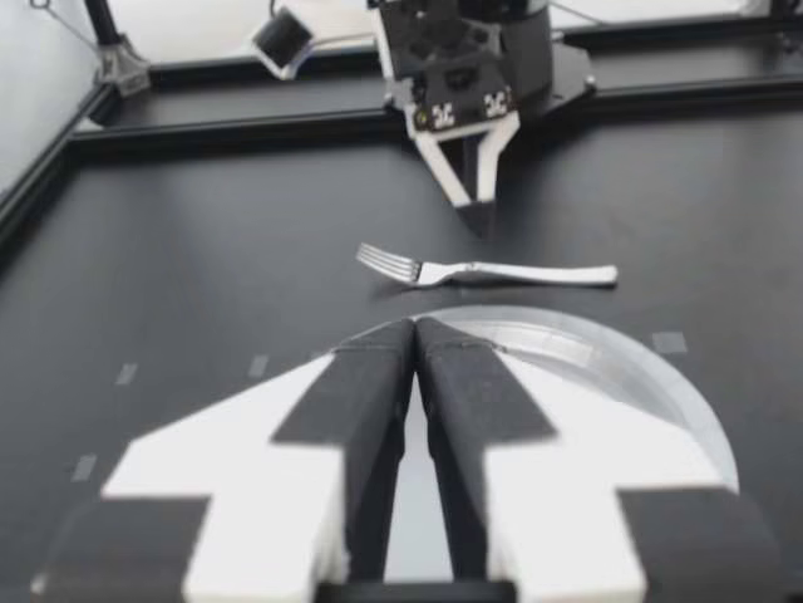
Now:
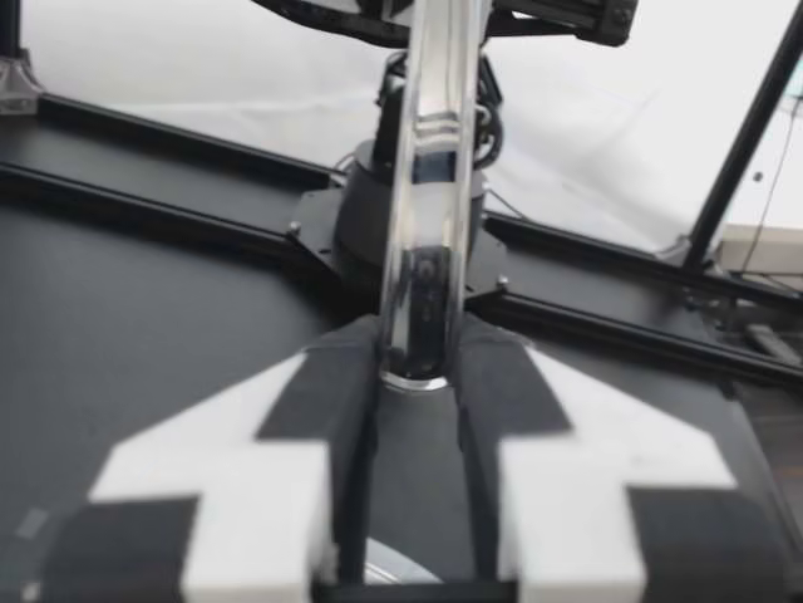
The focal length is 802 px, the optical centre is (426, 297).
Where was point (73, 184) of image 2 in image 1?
[199, 126]
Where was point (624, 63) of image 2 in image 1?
out of view
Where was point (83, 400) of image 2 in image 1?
[264, 276]
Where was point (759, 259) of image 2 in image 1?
out of view
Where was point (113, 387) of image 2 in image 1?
[284, 261]
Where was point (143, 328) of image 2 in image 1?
[292, 214]
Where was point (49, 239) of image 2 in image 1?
[197, 174]
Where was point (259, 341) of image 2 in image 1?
[388, 195]
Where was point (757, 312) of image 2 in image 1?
out of view
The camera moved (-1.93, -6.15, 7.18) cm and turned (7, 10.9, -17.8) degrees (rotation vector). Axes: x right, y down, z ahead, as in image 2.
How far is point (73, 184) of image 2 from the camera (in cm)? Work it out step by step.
In image 1: (199, 126)
Lens distortion: small
Without the rotation = (199, 126) rotated by (-7, -10.9, 17.8) degrees = (86, 129)
Parallax in y = 129 - 184 = -55 px
Pixels from centre = 129 - 297 = -168 px
Depth = (focal length * move down - pixels from centre * move ahead) / parallax = (802 * (-6.15) - (-168) * 7.18) / (-55) = (-4932.3 - (-1206.24)) / (-55) = -3726.06 / (-55) = 67.7 cm
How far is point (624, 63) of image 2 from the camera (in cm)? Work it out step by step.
In image 1: out of view, so can't triangulate
Estimated depth: about 87.8 cm
